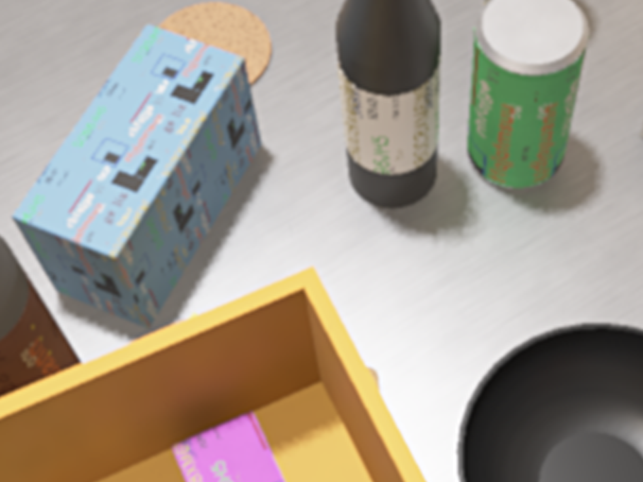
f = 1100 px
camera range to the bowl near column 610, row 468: 0.622 m
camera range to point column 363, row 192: 0.728 m
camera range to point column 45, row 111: 0.795 m
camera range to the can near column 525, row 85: 0.641 m
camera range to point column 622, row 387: 0.637 m
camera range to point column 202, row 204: 0.709 m
